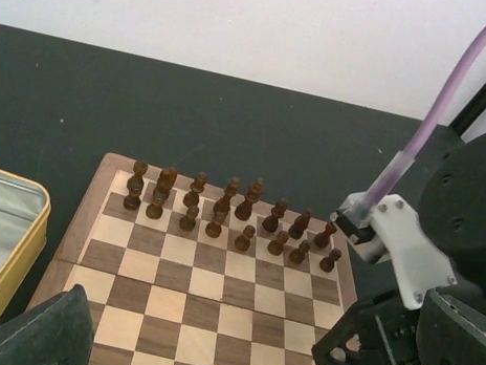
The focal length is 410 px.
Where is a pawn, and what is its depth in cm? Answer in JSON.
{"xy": [277, 244], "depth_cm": 41.9}
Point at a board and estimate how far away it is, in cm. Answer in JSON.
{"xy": [206, 327], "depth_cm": 33.7}
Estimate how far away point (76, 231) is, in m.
0.352
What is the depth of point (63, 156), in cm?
43.9
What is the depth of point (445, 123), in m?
0.992
